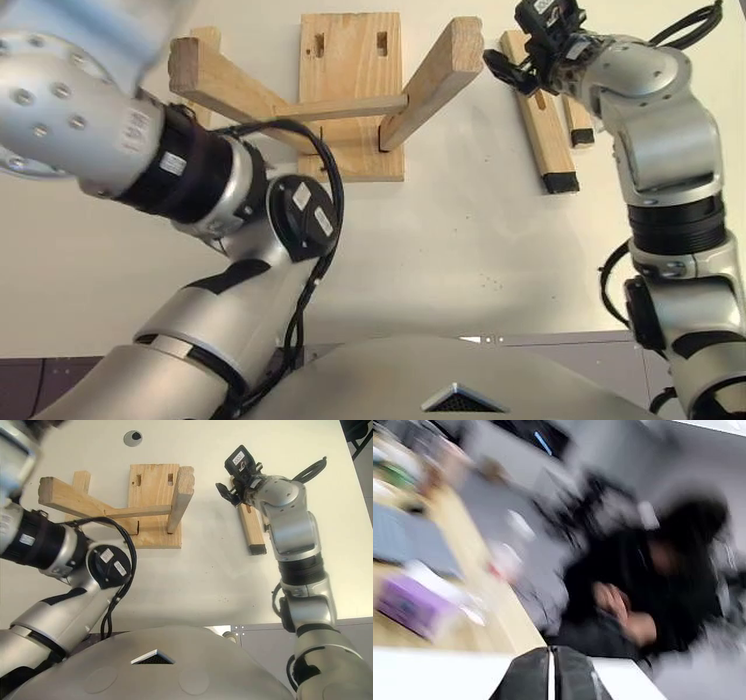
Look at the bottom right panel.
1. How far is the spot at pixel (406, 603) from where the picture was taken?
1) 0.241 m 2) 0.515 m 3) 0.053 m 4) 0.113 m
2
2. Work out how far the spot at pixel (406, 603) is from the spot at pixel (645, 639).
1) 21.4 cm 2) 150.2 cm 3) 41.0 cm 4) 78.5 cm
4
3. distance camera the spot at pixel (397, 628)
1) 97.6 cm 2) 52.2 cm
2
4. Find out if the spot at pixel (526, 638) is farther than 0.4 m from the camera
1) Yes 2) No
1
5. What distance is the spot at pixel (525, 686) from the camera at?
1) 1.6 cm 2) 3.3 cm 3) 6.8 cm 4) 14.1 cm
3
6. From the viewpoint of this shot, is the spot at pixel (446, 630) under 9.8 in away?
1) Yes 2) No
2
